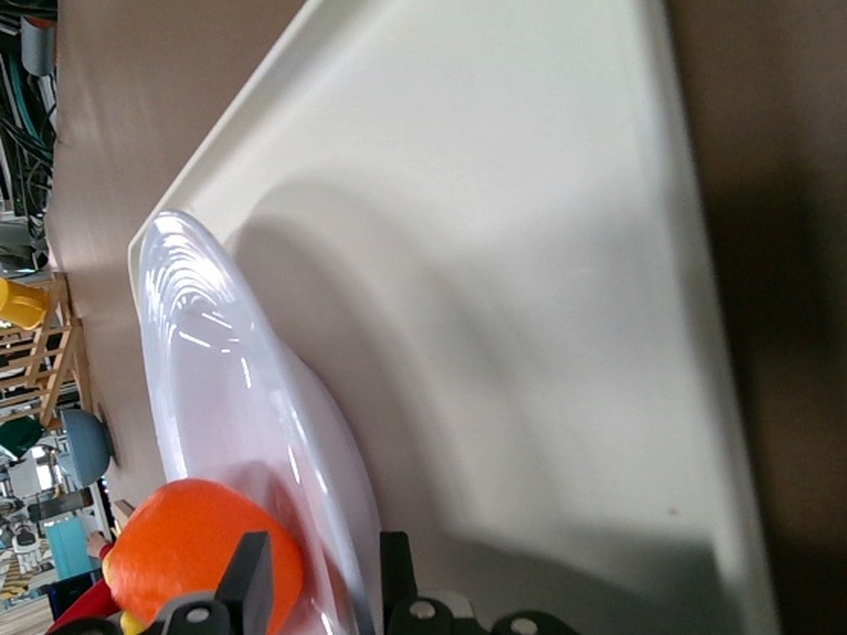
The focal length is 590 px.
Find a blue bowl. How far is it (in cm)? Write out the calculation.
Position in the image: (89, 440)
Edge pixels: (86, 412), (86, 484)
Span in pixels = 484 - 412 = 72 px
Real span ≈ 11.6 cm
Distance = focal length · real span / span in pixels = 590 · 11.6 / 72 = 95.1 cm
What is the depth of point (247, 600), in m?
0.131
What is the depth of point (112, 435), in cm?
91.1
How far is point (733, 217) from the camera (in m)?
0.084
